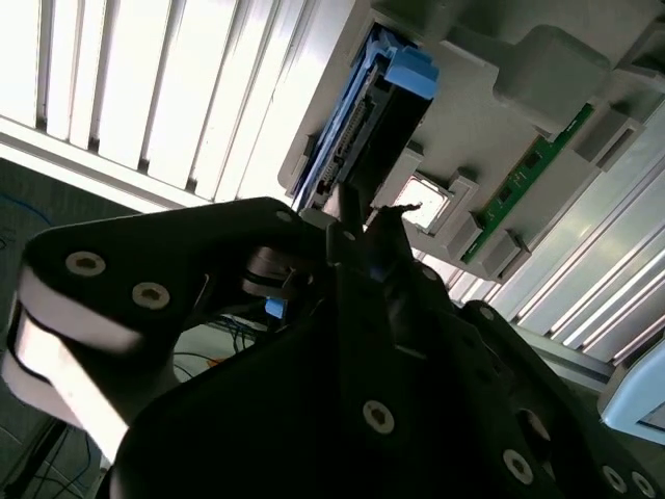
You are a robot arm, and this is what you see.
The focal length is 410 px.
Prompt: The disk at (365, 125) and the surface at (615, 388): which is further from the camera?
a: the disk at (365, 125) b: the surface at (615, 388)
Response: b: the surface at (615, 388)

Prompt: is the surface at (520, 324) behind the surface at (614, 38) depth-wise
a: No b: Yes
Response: b: Yes

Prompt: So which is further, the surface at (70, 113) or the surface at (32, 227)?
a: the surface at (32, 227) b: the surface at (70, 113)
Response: a: the surface at (32, 227)

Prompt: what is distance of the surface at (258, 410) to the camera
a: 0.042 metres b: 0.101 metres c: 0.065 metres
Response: c: 0.065 metres

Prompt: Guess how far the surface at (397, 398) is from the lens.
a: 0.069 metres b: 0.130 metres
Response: a: 0.069 metres

